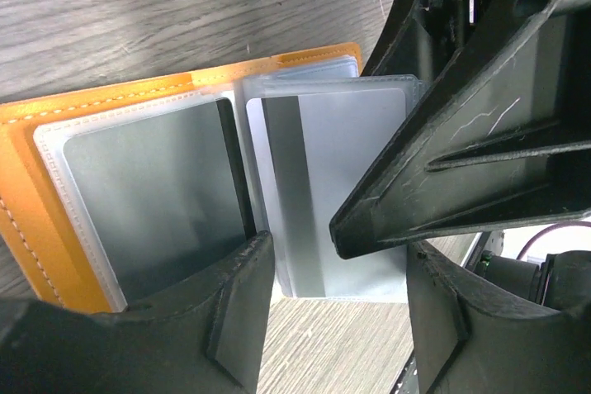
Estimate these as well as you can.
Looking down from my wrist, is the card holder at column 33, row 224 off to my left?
yes
